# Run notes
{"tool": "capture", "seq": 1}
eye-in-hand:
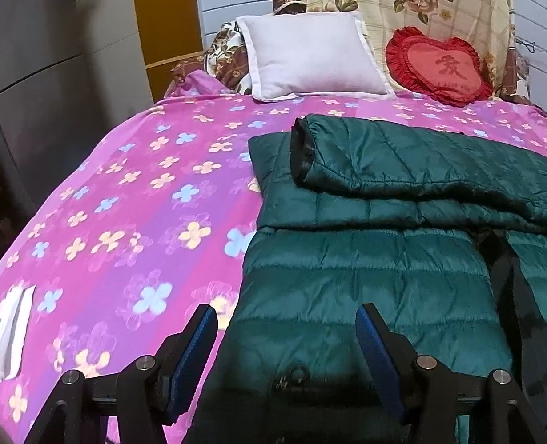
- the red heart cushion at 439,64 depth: 29.0 inches
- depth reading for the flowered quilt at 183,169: 16.1 inches
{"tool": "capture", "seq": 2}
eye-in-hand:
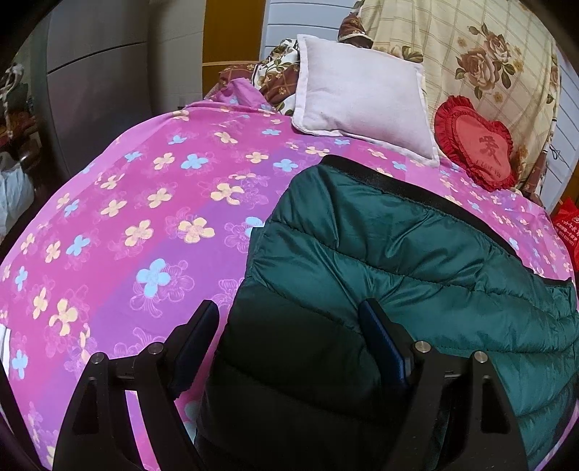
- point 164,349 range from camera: 2.6 inches
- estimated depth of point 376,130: 17.7 inches
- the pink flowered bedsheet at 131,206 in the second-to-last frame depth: 13.8 inches
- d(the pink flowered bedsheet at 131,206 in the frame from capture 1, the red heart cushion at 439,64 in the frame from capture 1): 41.0 inches
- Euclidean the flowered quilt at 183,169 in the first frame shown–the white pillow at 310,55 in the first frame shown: 20.0 inches
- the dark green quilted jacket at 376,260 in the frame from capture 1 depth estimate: 7.9 inches
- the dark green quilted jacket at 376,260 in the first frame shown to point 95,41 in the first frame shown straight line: 67.3 inches
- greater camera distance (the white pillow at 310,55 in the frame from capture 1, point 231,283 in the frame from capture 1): the white pillow at 310,55 in the frame from capture 1
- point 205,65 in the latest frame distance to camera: 31.3 inches
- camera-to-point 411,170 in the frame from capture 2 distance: 15.5 inches
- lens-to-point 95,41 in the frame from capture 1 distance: 40.3 inches
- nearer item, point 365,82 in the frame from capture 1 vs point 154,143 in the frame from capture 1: point 154,143 in the frame from capture 1
